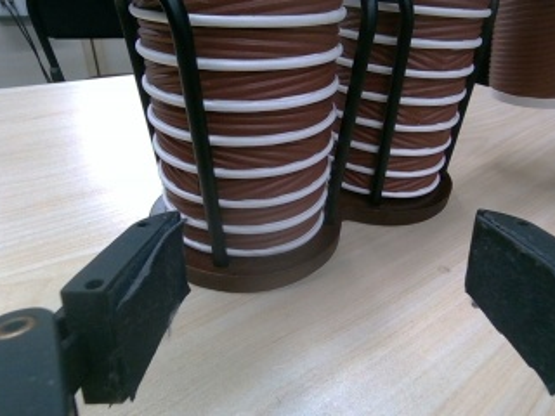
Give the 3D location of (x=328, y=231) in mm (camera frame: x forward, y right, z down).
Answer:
(200, 27, 12)

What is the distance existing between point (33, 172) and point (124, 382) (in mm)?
249

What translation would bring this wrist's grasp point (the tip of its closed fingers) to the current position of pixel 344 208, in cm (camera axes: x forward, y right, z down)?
(11.2, 2.6, -0.6)

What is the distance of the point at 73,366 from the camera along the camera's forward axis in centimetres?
6.3

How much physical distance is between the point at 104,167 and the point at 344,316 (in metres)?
0.206

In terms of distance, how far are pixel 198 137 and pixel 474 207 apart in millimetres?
196

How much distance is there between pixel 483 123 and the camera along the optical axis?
15.12 inches

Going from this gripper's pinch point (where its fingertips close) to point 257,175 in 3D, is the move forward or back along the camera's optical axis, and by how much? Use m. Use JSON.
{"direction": "forward", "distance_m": 0.041}

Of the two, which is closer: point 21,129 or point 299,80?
point 299,80

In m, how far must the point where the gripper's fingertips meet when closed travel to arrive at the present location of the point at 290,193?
0.055

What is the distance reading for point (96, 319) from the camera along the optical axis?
6.4 cm

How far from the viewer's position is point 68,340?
2.49 inches

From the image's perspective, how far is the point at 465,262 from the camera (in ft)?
0.658

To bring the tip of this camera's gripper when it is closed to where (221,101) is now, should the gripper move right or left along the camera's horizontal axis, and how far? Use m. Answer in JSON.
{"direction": "left", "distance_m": 0.034}

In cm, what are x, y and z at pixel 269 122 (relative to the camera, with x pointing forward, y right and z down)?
(14.4, -0.3, -3.3)

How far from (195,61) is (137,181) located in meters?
0.155

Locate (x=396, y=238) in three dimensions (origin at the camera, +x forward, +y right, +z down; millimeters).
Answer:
(216, 69, 18)

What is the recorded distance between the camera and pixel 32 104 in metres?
0.380

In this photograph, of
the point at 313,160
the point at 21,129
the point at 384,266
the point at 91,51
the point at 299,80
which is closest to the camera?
the point at 299,80

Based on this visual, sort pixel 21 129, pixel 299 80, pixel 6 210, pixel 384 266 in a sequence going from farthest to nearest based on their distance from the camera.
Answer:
pixel 21 129 > pixel 6 210 > pixel 384 266 > pixel 299 80

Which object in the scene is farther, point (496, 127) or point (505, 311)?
point (496, 127)

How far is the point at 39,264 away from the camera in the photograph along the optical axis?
0.189m

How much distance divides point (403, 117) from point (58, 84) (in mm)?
412

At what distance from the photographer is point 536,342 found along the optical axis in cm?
7.3

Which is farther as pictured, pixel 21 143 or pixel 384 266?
pixel 21 143

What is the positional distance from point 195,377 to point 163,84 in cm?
11.2

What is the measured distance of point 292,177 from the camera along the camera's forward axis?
6.39 inches
